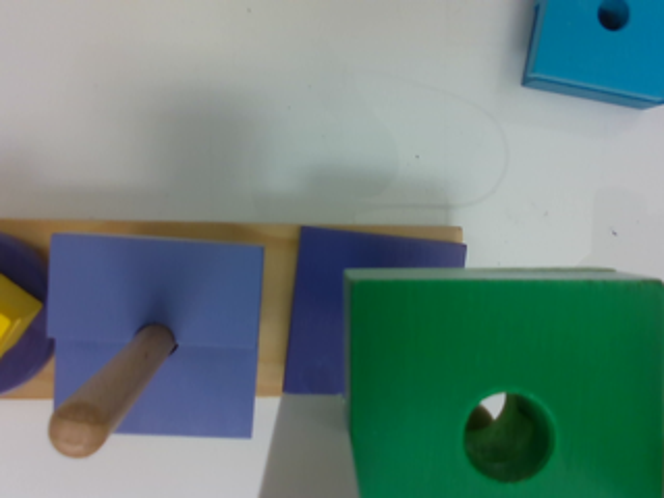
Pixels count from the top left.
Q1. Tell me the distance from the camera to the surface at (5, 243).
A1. Approximately 27.7 cm

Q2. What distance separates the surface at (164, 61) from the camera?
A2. Approximately 31.7 cm

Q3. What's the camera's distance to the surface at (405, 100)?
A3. Approximately 32.7 cm

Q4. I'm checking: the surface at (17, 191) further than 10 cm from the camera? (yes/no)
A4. Yes

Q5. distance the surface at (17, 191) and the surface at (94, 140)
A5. Approximately 4.5 cm

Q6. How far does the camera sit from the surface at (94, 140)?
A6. Approximately 31.6 cm

